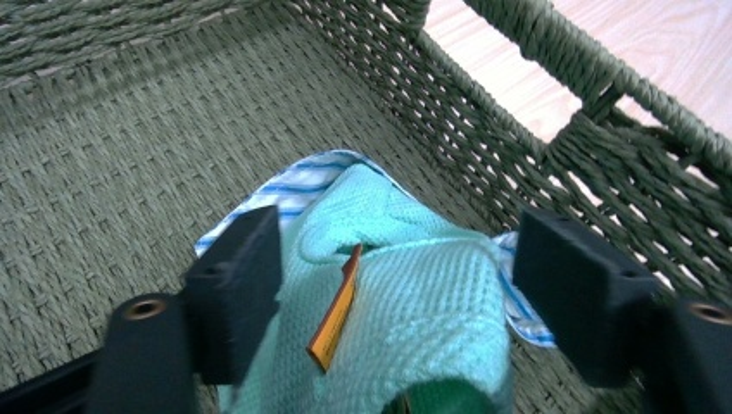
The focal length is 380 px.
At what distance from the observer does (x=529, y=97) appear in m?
0.27

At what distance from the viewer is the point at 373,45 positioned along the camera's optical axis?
218mm

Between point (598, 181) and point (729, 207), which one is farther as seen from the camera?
point (598, 181)

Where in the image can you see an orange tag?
[337, 314]

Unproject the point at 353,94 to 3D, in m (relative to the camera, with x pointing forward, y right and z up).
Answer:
(0.250, -0.009, 0.076)

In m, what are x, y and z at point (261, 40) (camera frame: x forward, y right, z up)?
(0.264, -0.074, 0.118)

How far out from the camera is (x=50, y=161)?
0.21m

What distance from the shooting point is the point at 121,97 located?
23.3 centimetres

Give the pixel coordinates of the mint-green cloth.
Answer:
(415, 302)

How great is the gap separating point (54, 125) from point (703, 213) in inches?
12.34

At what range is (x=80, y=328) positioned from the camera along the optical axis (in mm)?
175

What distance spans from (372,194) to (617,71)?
0.342ft

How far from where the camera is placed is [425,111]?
21.0cm

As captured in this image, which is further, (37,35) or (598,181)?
(37,35)

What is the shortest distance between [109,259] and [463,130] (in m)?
0.19

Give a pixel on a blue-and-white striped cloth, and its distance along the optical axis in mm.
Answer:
[294,185], 197 mm

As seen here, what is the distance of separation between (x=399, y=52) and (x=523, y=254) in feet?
0.47

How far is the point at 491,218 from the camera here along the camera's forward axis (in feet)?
0.70

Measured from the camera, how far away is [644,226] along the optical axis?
0.14 meters

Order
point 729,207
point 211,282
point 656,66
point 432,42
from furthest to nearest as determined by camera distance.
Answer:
point 656,66, point 432,42, point 729,207, point 211,282
